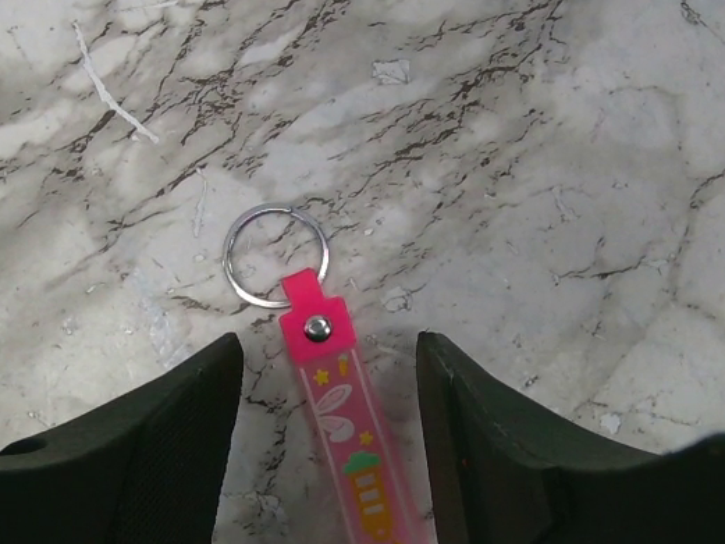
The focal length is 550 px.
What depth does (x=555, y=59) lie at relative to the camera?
169mm

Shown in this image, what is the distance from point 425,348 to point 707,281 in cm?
9.9

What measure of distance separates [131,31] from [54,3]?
0.023 meters

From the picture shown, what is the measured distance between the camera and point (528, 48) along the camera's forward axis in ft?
0.553

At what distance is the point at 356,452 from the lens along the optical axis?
0.475ft

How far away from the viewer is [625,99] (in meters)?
0.170

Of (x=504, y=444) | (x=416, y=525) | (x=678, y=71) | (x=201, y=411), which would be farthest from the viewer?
(x=678, y=71)

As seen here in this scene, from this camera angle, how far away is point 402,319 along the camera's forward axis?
0.519 ft

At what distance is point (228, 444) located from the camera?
126mm

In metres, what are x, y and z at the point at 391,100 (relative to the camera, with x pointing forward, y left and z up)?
(0.163, -0.009, 0.051)

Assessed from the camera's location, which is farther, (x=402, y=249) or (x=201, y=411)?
(x=402, y=249)

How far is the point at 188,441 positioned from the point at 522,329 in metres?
0.103

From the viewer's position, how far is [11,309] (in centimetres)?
14.9

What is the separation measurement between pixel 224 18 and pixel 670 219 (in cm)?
14.8

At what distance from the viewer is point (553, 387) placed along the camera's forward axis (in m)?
0.160

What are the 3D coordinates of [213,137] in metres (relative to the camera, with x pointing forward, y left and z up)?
(0.158, 0.043, 0.039)
